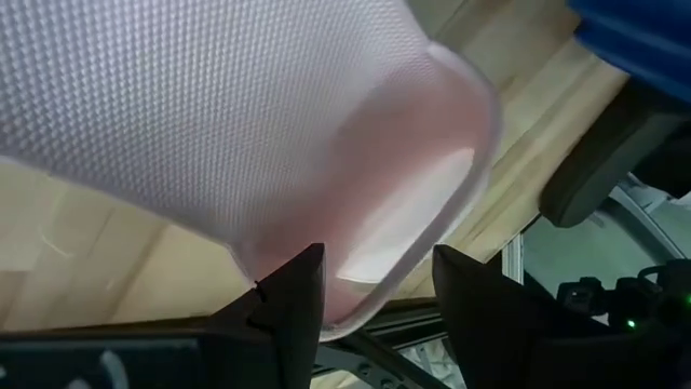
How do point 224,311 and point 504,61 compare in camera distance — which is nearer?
point 224,311

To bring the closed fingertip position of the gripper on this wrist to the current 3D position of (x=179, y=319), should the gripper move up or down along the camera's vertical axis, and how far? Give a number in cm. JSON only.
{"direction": "down", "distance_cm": 4.1}

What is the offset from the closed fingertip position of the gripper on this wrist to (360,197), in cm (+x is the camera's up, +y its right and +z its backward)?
(1.9, -0.5, -4.1)

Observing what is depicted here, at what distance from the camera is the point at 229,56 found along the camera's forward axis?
0.098m

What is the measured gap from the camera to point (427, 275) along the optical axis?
1.061 feet

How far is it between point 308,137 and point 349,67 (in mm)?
29

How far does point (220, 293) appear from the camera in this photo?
176 millimetres

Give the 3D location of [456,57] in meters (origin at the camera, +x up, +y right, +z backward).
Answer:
(0.052, 0.040, -0.130)

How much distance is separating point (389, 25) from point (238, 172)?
7.1 cm

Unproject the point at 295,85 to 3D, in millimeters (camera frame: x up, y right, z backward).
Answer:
(37, -18, -115)

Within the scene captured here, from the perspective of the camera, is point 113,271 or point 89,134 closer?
point 89,134

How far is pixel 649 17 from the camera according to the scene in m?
0.137

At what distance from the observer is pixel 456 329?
0.286 ft

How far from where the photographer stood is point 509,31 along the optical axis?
158 mm

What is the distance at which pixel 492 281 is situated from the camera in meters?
0.077

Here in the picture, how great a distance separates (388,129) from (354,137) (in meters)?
0.014

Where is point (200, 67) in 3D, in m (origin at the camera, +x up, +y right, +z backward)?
(0.036, -0.041, -0.095)

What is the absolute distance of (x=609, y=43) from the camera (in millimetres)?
171

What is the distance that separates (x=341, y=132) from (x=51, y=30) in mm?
88

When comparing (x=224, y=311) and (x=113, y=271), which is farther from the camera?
(x=113, y=271)

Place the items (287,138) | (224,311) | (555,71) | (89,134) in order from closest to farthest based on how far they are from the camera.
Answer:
(224,311) < (89,134) < (287,138) < (555,71)

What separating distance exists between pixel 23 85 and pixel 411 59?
0.111 meters

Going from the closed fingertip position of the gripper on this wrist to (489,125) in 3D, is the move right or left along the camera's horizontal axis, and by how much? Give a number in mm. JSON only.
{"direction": "right", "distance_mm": 43}

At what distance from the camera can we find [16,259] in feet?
0.356

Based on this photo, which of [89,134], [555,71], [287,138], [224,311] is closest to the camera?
[224,311]

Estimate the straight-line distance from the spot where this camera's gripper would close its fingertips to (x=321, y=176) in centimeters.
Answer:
4.8
